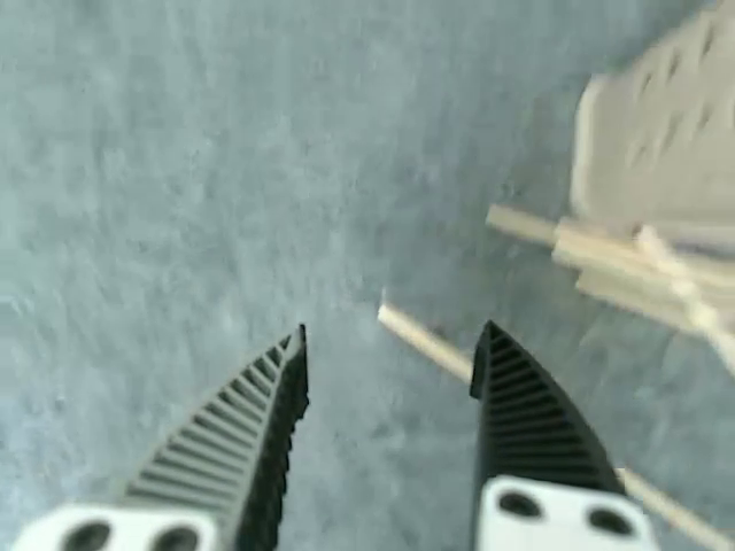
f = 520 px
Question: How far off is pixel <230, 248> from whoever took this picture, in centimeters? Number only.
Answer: 23.0

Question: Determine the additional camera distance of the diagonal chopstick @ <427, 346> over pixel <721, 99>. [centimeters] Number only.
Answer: 7.6

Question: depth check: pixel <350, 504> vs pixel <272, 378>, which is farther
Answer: pixel <350, 504>

